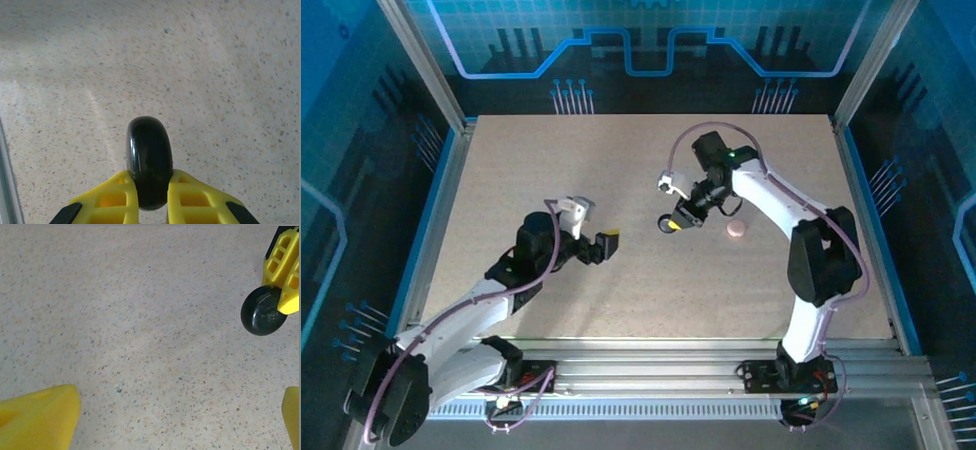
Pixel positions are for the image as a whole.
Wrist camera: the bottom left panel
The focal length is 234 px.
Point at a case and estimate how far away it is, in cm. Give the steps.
Position in the image: (262, 310)
Opposite edges: (257, 288), (267, 334)
Apparent span = √((267 - 257)² + (334 - 288)²) = 47 px
Real span ≈ 4.4 cm
Distance = focal length · real span / apparent span = 234 · 4.4 / 47 = 21.9 cm
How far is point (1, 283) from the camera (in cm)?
32.2
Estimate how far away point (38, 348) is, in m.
0.271
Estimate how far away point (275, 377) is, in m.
0.305
